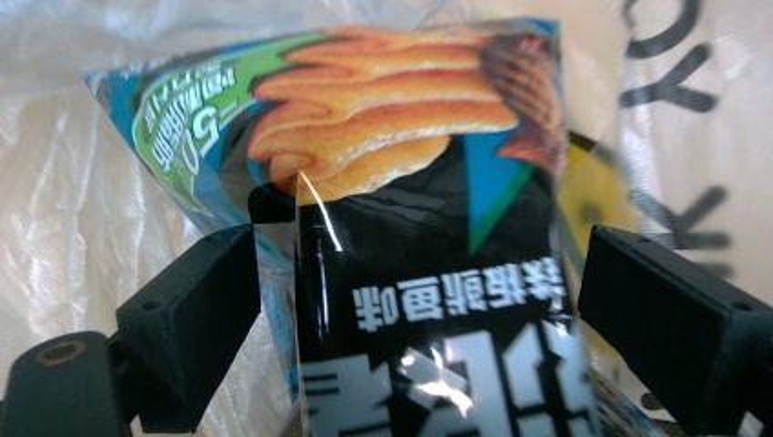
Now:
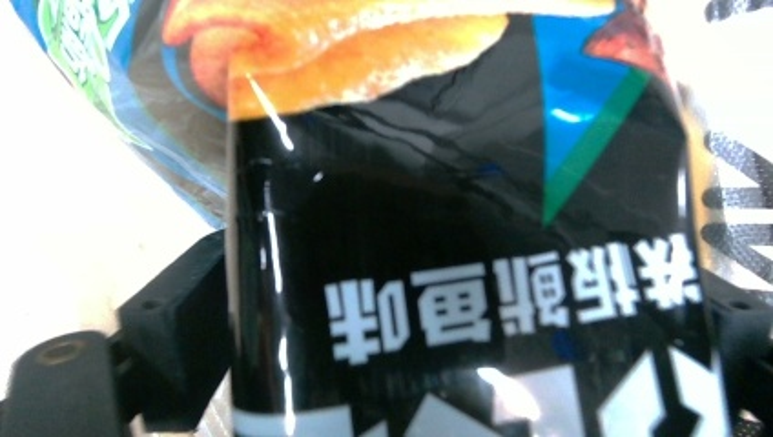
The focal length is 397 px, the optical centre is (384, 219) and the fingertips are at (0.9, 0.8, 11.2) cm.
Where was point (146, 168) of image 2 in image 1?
[199, 232]
